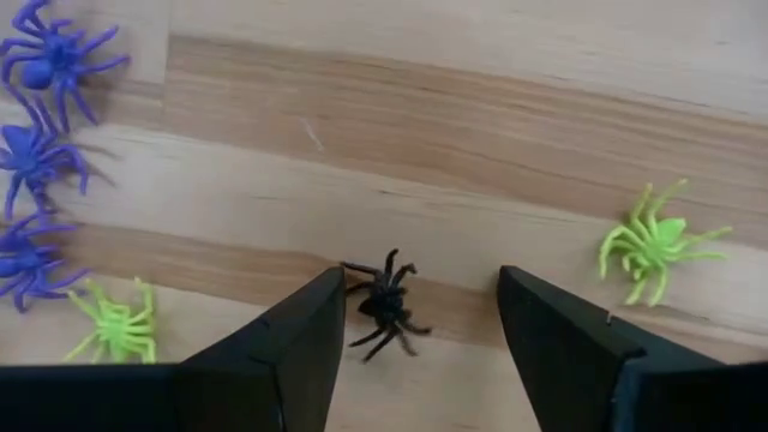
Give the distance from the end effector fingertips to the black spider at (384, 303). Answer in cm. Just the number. 1.5
